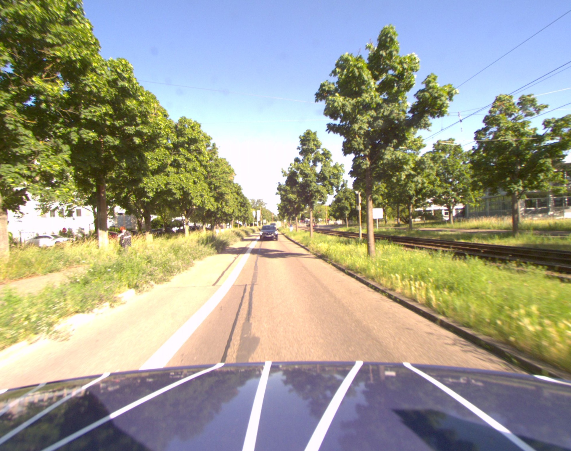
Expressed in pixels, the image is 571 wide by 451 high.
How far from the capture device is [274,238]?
1082 inches

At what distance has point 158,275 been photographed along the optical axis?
7011 mm

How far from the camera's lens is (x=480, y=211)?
50261 mm

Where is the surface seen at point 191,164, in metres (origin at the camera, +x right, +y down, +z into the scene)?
(-7.07, -4.50, 19.58)

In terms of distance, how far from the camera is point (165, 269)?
8062 millimetres

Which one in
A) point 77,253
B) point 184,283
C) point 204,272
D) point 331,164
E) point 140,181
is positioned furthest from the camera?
point 331,164

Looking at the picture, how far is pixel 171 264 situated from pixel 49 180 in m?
4.88

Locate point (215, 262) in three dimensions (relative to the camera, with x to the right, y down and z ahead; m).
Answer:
(-3.32, 1.71, 12.31)

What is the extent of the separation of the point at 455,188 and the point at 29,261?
1884 inches

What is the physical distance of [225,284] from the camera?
7.63 m

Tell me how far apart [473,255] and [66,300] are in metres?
15.3

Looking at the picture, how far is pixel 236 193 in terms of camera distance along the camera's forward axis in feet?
180

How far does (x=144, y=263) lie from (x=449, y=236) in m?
23.0

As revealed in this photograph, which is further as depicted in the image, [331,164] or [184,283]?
[331,164]

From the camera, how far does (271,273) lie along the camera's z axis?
30.2ft

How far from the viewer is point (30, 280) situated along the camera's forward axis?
26.5 feet

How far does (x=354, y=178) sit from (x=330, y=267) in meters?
3.84

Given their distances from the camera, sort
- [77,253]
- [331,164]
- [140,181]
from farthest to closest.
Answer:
[331,164], [140,181], [77,253]

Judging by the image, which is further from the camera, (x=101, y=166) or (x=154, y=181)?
(x=154, y=181)

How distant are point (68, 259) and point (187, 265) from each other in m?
4.42

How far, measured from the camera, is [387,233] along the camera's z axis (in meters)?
31.1

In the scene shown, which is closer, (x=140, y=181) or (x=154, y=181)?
(x=140, y=181)

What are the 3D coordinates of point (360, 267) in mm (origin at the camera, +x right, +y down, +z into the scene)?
(2190, 1240, 8125)
